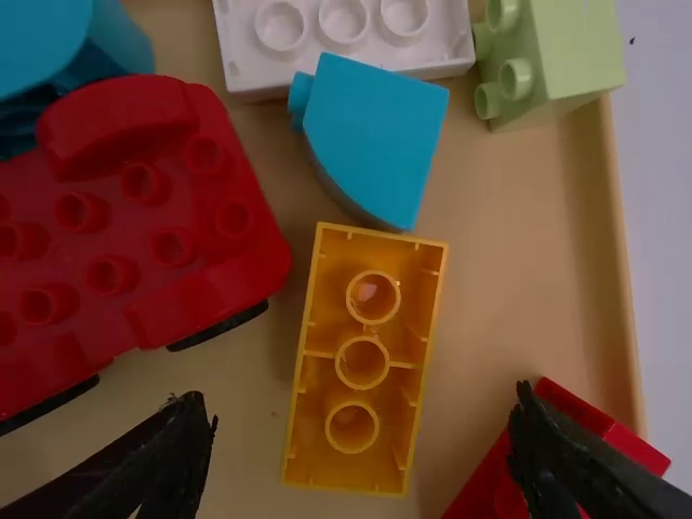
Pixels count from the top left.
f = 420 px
If tape were laid horizontally from the left edge of the picture, which would it reach using less tape, the orange-yellow brick @ (362, 362) or the pale green brick @ (562, 55)?
Answer:
The orange-yellow brick
If I push the pale green brick @ (562, 55) from its left side, will it move toward the centre or away from the centre of the photo?
Answer:
Away from the centre
Rotate the picture 270 degrees clockwise. Does the orange-yellow brick @ (362, 362) end up above or below the red brick @ (487, 476)?
Answer:
Below
After a 90-degree counterclockwise rotation of the image, is the red brick @ (487, 476) positioned below or above the blue curved brick @ (378, 134)?
Answer:
Above
